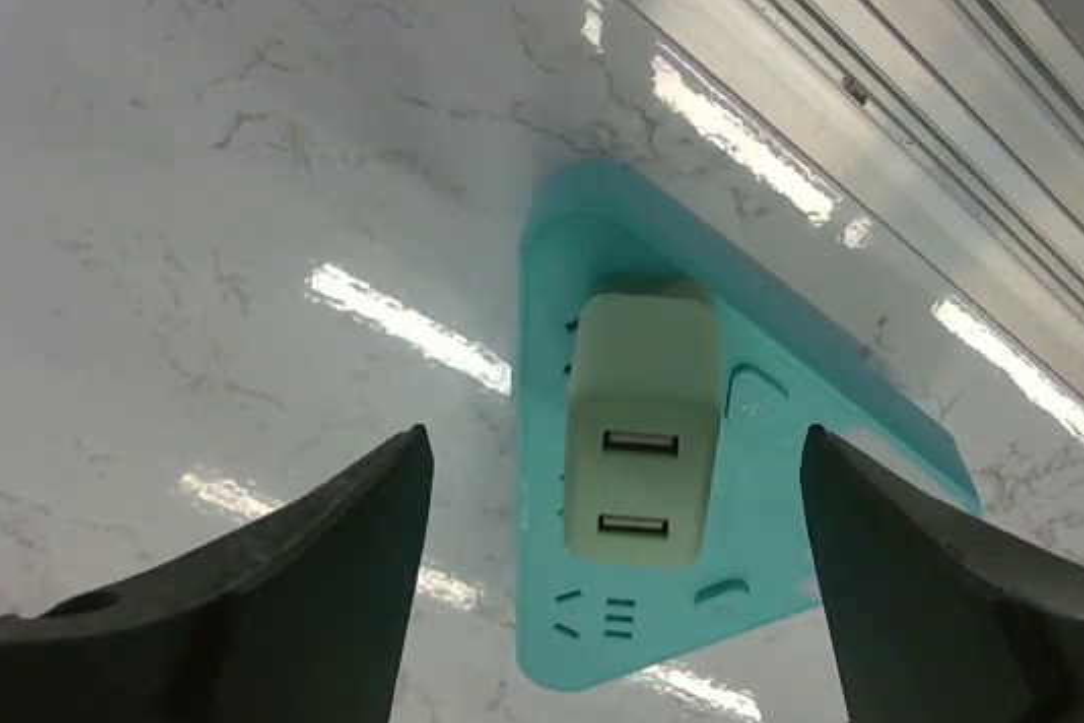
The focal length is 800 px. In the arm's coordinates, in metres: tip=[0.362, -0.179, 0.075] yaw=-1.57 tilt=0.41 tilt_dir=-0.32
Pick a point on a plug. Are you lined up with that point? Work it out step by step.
Plug: at (644, 368)
Going straight down, the gripper lands at: (615, 449)
Error right in the picture ≈ 0.004 m
Error up in the picture ≈ 0.022 m
Picture right, in the arm's axes = (cos(yaw), sin(yaw)) = (cos(-1.57), sin(-1.57)) = (0.001, -1.000)
Picture up, in the arm's axes = (-sin(yaw), cos(yaw)) = (1.000, 0.001)
Move = error right · picture right + error up · picture up = 0.004 · (0.001, -1.000) + 0.022 · (1.000, 0.001) = (0.022, -0.004) m
Target = tip + move = (0.362, -0.179) + (0.022, -0.004) = (0.384, -0.183) m
Length of the move = √(0.022² + (-0.004)²) = 0.022 m
Lined up (within 0.02 m)? 0.022 ≥ 0.02, so no
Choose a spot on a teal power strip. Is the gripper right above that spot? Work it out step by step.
Teal power strip: at (595, 622)
Going straight down, the gripper lands at: (615, 449)
Error right in the picture ≈ -0.002 m
Error up in the picture ≈ -0.082 m
Picture right, in the arm's axes = (cos(yaw), sin(yaw)) = (cos(-1.57), sin(-1.57)) = (0.001, -1.000)
Picture up, in the arm's axes = (-sin(yaw), cos(yaw)) = (1.000, 0.001)
Move = error right · picture right + error up · picture up = -0.002 · (0.001, -1.000) + (-0.082) · (1.000, 0.001) = (-0.082, 0.002) m
Target = tip + move = (0.362, -0.179) + (-0.082, 0.002) = (0.280, -0.177) m
Length of the move = √((-0.082)² + 0.002²) = 0.082 m
Lined up (within 0.02 m)? 0.082 ≥ 0.02, so no
